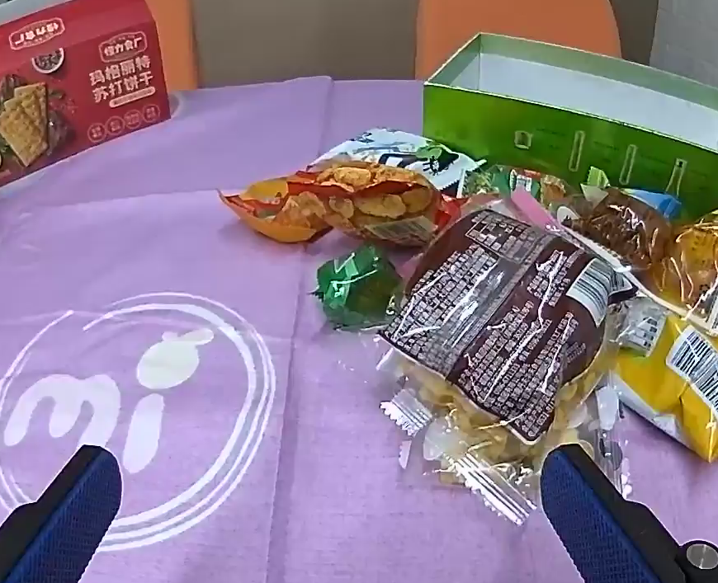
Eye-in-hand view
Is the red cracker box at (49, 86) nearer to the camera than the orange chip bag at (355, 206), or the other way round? The orange chip bag.
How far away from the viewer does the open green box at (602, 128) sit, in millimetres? Around 290 mm.
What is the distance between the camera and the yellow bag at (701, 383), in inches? Around 7 in.
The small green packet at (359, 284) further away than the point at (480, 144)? No.
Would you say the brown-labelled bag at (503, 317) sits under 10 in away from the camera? Yes.
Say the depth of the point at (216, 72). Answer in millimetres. Around 846 mm.
